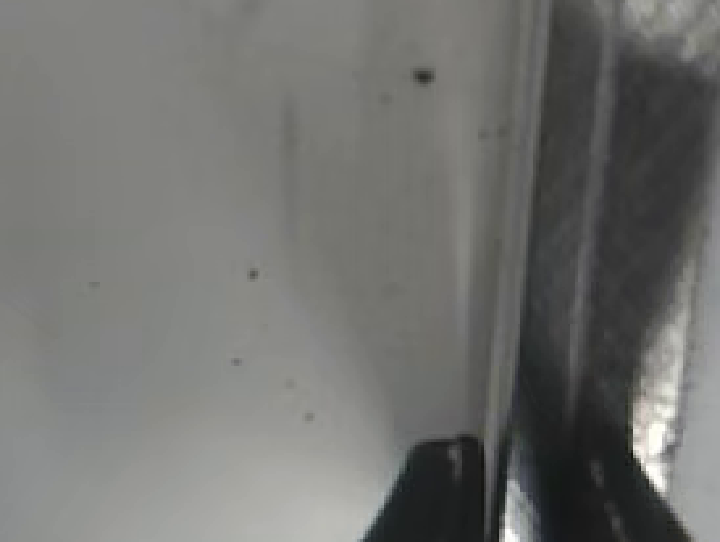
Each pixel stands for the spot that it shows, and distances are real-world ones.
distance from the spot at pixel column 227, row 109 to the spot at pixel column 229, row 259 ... 1.4cm
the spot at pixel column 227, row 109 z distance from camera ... 11.8cm
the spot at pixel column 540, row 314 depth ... 12.0cm
